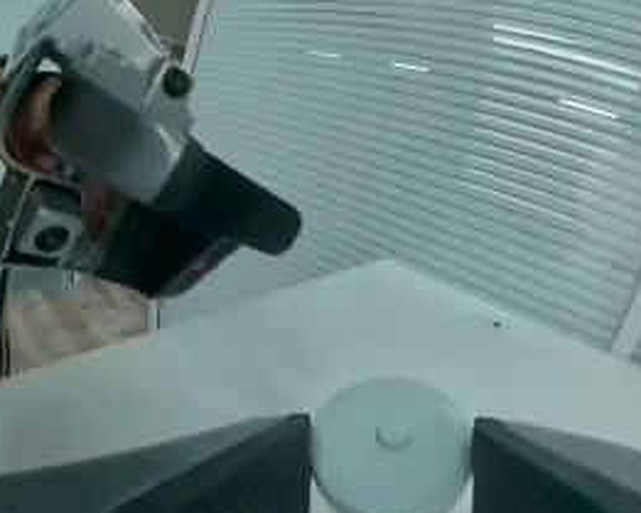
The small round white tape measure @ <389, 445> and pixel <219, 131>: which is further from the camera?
Pixel <219, 131>.
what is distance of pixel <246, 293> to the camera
33.7 inches.
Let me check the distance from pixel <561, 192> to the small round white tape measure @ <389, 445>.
19.8 inches.
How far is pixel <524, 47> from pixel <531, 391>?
19.0 inches.
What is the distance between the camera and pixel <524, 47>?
17.9 inches.
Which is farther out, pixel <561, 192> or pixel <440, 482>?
Pixel <561, 192>.
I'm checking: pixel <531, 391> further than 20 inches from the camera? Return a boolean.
False
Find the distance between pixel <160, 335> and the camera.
11.7 inches.
